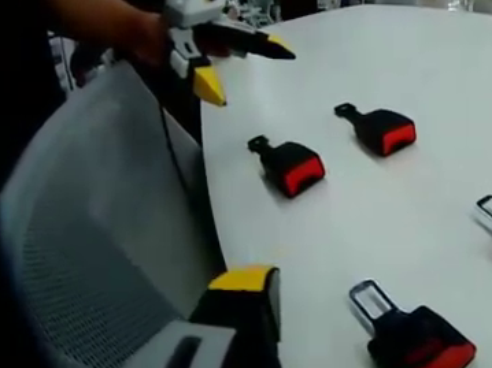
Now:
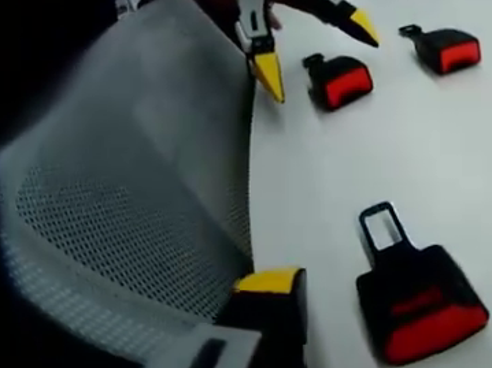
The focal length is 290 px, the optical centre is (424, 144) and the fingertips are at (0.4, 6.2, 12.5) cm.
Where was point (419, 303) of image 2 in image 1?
[426, 351]
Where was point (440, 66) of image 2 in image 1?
[382, 148]
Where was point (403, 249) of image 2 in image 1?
[395, 315]
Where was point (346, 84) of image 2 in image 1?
[301, 173]
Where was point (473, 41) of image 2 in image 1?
[409, 123]
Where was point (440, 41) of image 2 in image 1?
[381, 126]
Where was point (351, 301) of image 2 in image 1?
[362, 363]
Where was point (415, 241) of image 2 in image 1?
[402, 307]
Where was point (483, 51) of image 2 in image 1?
[417, 130]
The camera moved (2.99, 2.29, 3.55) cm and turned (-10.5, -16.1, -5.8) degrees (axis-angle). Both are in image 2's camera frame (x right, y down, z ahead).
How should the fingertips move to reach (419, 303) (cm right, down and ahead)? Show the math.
In image 1: (426, 351)
Lens distortion: too large to triangulate
Depth ≈ 10.6 cm
Right of the camera ≈ -0.2 cm
Down from the camera ≈ 6.5 cm
Offset = (right, down, depth) - fingertips = (-0.2, 6.5, 10.6) - (0.4, 6.2, 12.5) = (-0.6, 0.3, -1.9) cm
Between the fingers? yes
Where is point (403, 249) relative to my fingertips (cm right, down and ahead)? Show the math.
In image 1: (395, 315)
Lens distortion: too large to triangulate
Depth ≈ 13.5 cm
Right of the camera ≈ -1.0 cm
Down from the camera ≈ 5.2 cm
Offset = (right, down, depth) - fingertips = (-1.0, 5.2, 13.5) - (0.4, 6.2, 12.5) = (-1.4, -1.0, 1.0) cm
Between the fingers? maybe
